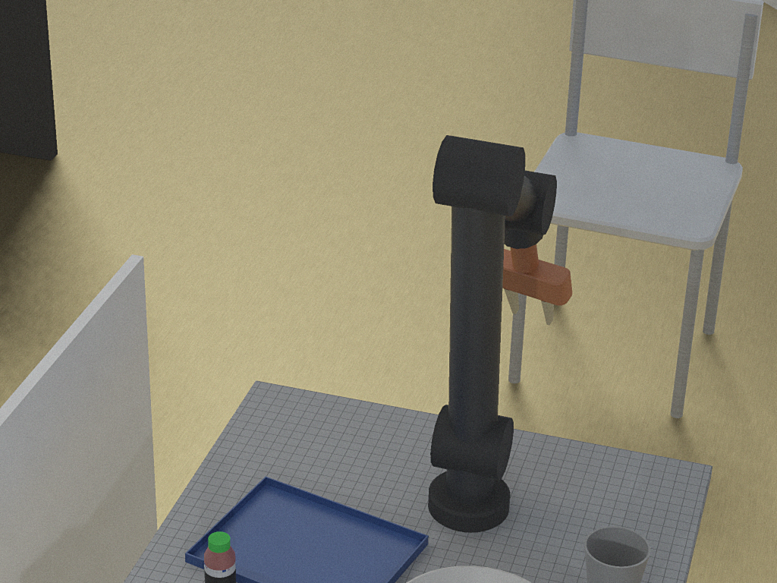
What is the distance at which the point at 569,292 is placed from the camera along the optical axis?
281.4 cm

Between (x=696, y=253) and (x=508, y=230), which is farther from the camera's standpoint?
(x=696, y=253)

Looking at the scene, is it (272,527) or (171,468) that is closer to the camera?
(272,527)

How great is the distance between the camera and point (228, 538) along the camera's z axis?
2461 millimetres

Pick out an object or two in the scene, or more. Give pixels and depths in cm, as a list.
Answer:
- tray (309,540): 260.8 cm

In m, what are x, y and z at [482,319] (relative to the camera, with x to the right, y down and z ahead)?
(0.127, 0.039, 2.448)

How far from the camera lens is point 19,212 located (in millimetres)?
4810

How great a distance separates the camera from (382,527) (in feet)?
8.653

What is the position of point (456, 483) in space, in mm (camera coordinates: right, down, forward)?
(99, 280, 2628)

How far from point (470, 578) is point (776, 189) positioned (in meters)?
2.799

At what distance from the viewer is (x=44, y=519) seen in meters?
2.712

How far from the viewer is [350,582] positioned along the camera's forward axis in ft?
8.296

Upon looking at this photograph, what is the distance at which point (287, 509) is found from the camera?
2.668 metres

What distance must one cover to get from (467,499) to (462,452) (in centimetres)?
9.1

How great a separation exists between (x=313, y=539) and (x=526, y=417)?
4.905ft

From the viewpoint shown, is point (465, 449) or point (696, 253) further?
point (696, 253)

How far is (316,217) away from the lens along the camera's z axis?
189.98 inches

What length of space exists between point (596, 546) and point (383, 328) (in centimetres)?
188.8
